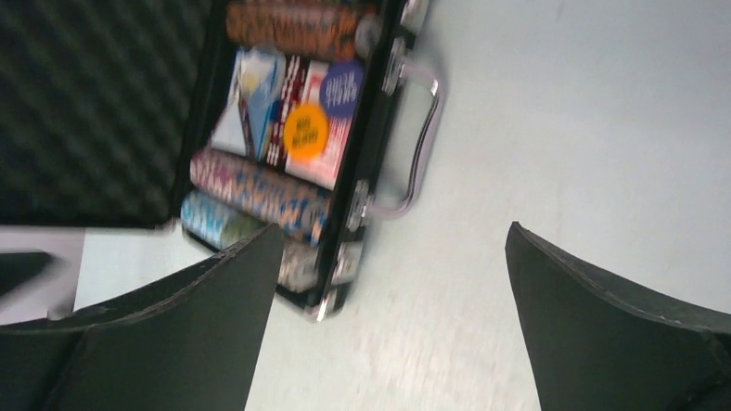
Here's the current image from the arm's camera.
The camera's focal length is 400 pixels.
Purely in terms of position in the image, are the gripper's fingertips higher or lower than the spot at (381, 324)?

higher

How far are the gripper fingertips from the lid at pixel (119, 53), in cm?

34 cm

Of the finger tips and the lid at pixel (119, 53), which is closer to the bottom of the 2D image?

the finger tips

